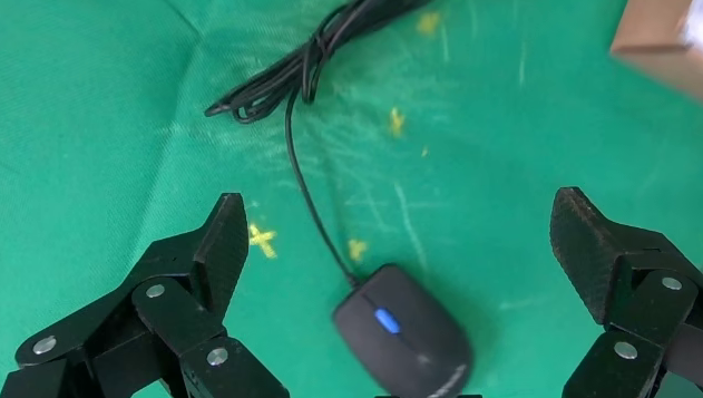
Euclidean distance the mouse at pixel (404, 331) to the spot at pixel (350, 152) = 11.4cm
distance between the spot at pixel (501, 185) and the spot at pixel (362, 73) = 12.0cm
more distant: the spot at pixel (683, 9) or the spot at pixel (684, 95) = the spot at pixel (684, 95)
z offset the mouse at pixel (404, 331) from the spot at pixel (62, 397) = 21.6cm
